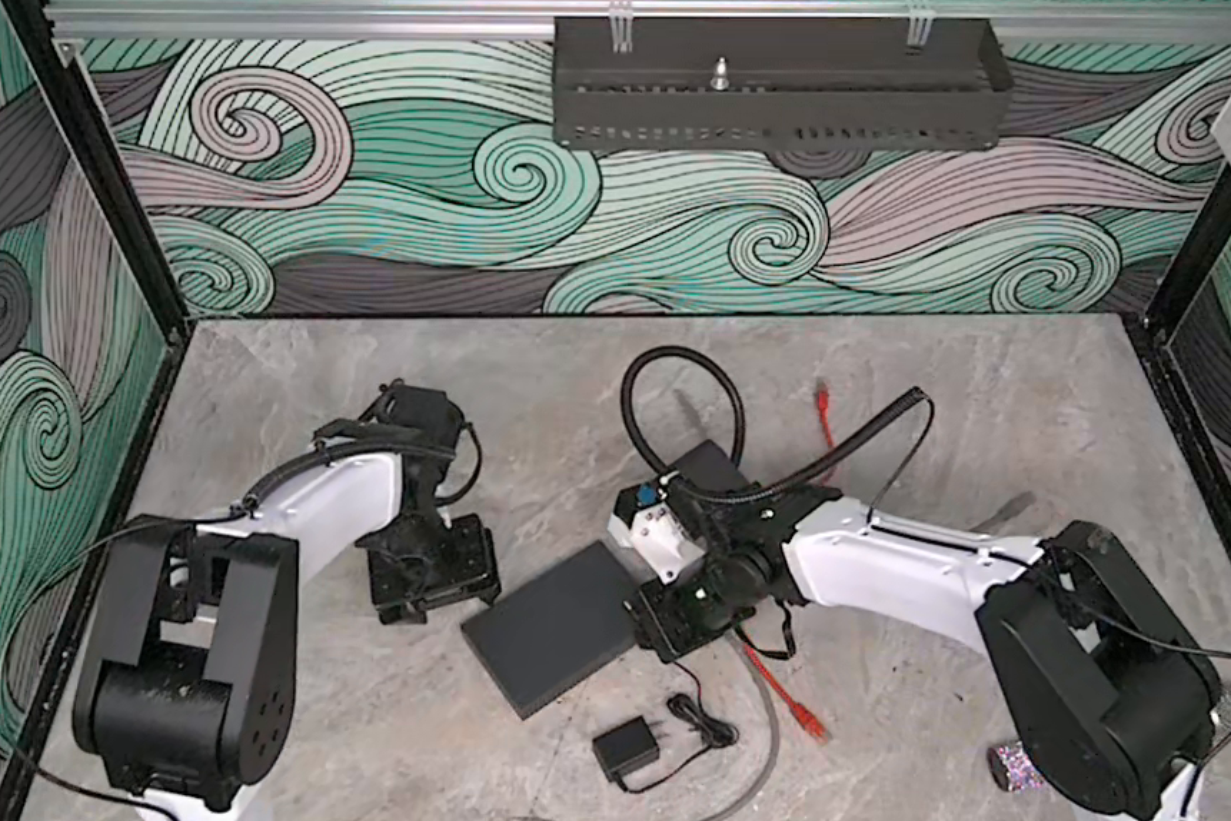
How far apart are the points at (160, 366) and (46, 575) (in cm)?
33.2
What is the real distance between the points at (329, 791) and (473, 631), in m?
0.179
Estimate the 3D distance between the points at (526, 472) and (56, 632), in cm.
48.9
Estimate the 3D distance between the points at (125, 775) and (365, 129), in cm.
73.4
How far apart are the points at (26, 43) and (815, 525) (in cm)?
85.7
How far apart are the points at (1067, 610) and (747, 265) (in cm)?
73.7
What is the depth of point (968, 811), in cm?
87.3
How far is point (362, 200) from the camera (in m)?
1.174
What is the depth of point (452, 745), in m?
0.907
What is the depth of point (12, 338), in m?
0.964
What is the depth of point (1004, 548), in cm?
58.7
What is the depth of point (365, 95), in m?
1.074
